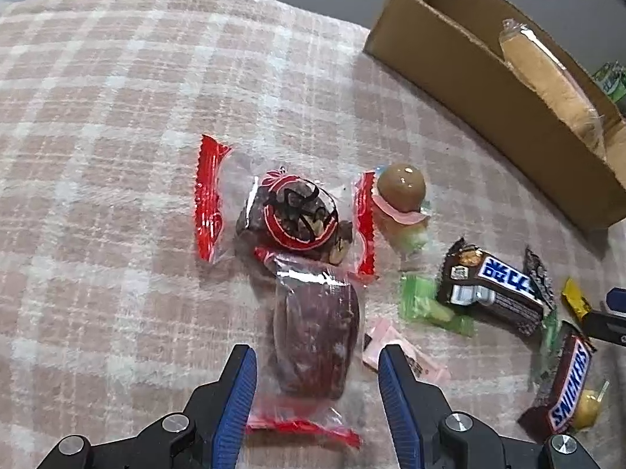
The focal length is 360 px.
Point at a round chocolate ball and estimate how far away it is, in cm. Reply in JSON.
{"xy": [402, 184], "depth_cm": 18.3}
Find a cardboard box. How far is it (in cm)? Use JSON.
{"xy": [438, 27], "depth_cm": 19.1}
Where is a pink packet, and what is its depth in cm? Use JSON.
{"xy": [428, 369], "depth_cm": 16.5}
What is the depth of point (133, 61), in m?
0.18
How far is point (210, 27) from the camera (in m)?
0.20
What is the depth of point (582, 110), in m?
0.19
